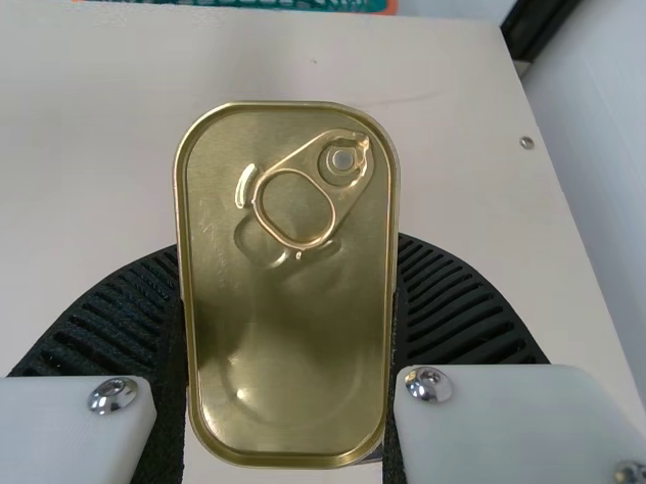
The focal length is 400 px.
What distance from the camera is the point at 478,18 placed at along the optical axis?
1.610ft

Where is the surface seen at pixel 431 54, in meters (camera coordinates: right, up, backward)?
(0.120, 0.208, -0.441)

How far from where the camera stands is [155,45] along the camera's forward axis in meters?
0.389

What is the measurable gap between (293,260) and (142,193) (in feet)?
0.900

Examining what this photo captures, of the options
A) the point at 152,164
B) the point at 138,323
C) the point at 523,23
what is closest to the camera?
the point at 138,323

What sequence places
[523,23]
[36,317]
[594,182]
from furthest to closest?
1. [523,23]
2. [594,182]
3. [36,317]

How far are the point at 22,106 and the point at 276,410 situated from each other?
0.381 metres

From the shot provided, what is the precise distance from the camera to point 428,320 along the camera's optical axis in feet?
0.279

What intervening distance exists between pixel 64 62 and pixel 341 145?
0.395 metres

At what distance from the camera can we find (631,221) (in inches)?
14.30

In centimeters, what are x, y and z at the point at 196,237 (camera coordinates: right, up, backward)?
(-2.8, 0.1, -9.0)

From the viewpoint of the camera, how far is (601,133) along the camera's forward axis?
0.391 meters

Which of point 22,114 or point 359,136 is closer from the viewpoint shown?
point 359,136

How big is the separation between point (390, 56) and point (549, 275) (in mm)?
273

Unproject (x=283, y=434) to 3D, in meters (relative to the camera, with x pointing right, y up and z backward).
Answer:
(-0.010, -0.046, -0.097)

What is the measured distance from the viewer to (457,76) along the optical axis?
1.421 feet

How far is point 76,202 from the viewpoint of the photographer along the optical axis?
1.024ft

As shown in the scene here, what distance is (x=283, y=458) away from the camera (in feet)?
0.319

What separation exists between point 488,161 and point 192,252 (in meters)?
0.364

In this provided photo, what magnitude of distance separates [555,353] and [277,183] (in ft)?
1.047

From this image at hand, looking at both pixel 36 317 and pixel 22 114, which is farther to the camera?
pixel 22 114

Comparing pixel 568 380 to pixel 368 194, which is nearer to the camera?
pixel 568 380

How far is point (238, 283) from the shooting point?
0.092m
